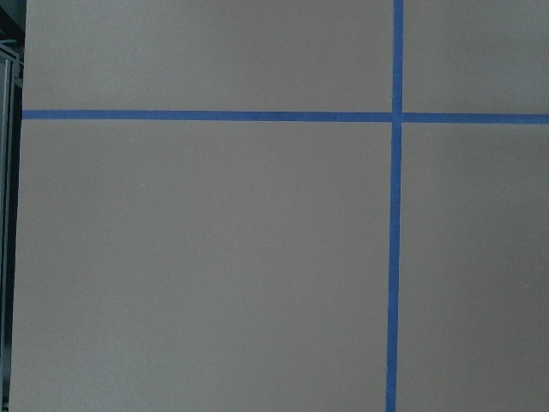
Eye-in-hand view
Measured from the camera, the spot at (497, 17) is 39.3 cm away.
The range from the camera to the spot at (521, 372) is 38.7 cm.
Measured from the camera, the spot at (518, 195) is 39.0 cm away.
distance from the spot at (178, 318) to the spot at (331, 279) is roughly 16.1 cm
